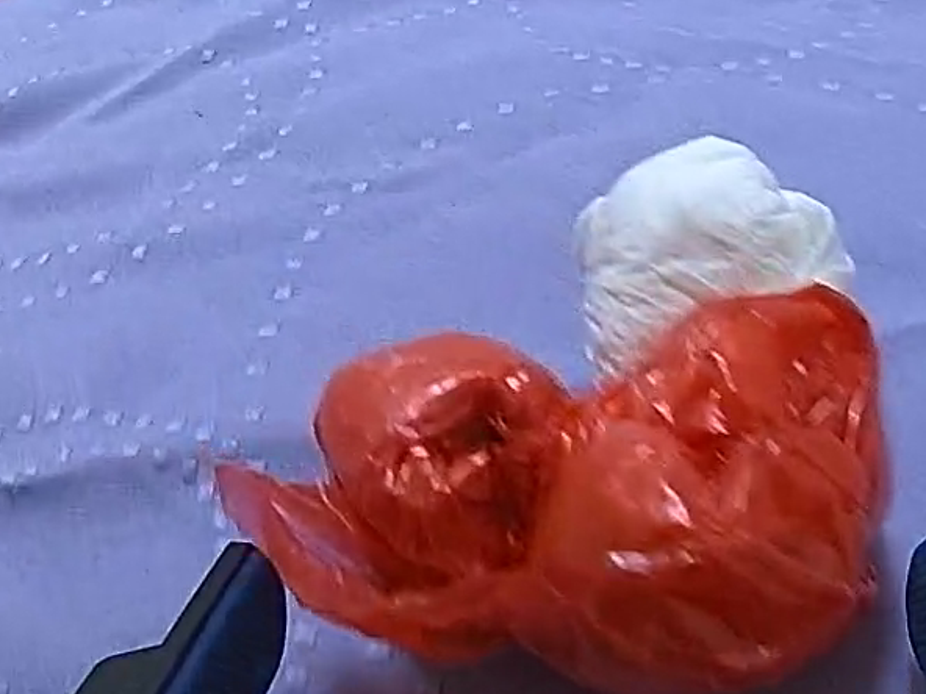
In the real world, how wide is the red bag seen at column 671, row 536? Give it in mm.
Answer:
Something like 37 mm.
